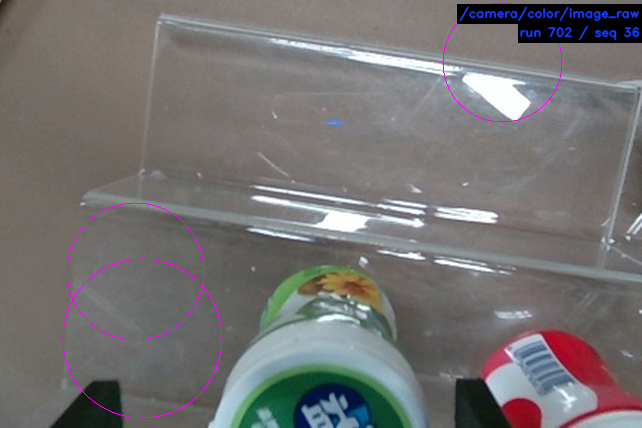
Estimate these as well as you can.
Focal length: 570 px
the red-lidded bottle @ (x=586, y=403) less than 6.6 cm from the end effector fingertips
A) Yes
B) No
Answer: B) No
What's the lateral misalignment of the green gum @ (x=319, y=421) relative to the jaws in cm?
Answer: right 0.7 cm
